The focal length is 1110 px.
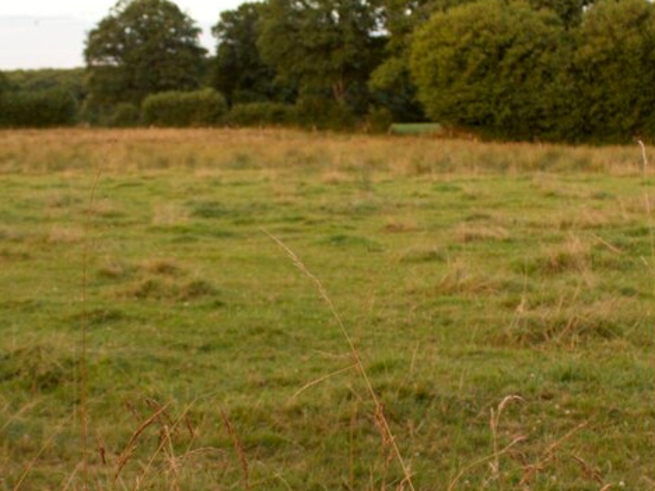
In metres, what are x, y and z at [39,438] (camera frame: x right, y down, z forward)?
(-1.64, 1.10, 6.28)

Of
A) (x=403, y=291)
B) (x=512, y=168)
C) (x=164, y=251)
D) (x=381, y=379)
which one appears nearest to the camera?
(x=381, y=379)

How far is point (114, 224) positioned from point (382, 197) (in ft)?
15.3

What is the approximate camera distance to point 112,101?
78111 millimetres

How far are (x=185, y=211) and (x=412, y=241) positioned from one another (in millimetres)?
4211

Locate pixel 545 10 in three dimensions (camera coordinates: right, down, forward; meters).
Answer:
(8.80, -9.52, 45.35)

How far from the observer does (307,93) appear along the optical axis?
2533 inches

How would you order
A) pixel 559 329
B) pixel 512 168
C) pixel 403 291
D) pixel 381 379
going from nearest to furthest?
pixel 381 379
pixel 559 329
pixel 403 291
pixel 512 168

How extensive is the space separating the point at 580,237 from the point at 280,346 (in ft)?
16.3

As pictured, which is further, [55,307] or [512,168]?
[512,168]

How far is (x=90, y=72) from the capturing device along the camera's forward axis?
7945cm

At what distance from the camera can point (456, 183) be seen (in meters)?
20.2

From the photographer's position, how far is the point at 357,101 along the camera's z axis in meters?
63.4

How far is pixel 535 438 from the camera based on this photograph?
20.1 feet

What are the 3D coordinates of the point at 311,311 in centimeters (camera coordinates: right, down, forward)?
(-14, 56, 951)

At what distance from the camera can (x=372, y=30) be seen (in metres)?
64.2

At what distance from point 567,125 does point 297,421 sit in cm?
3651

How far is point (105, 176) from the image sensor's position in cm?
2167

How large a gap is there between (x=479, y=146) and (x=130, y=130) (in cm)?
2427

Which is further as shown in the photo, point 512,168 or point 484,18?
point 484,18

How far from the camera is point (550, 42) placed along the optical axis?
4223 cm

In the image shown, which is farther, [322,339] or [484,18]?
[484,18]

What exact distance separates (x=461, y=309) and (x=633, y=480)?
12.7 ft
